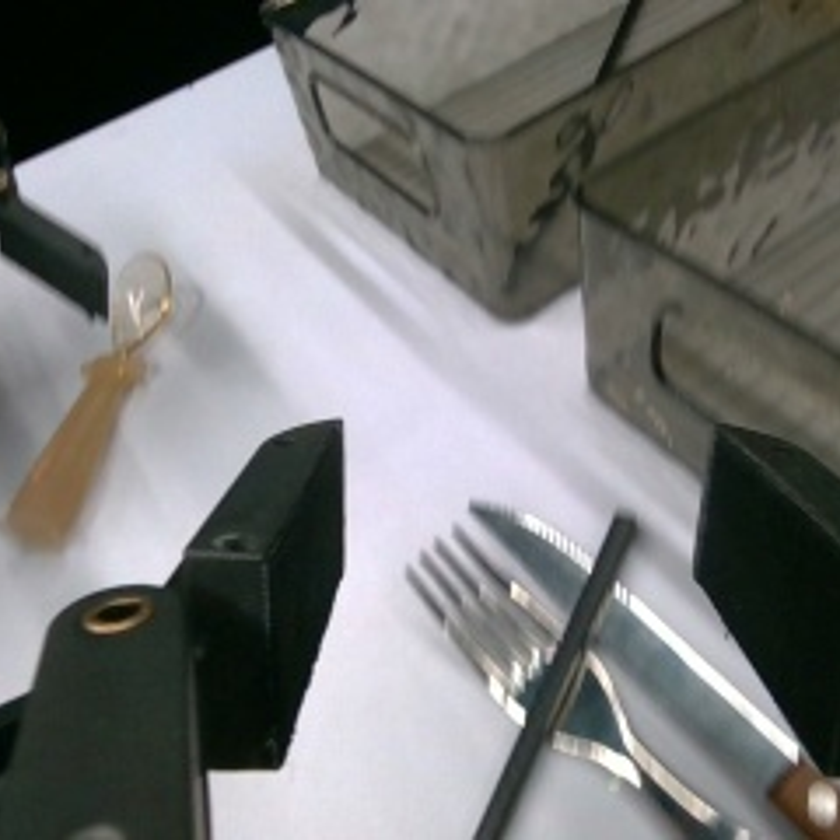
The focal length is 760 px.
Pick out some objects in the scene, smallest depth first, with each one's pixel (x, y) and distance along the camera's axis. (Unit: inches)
1. black stick: [565, 673]; 7.6 in
2. silver fork: [484, 614]; 8.3 in
3. gray metal basket: [484, 204]; 9.3 in

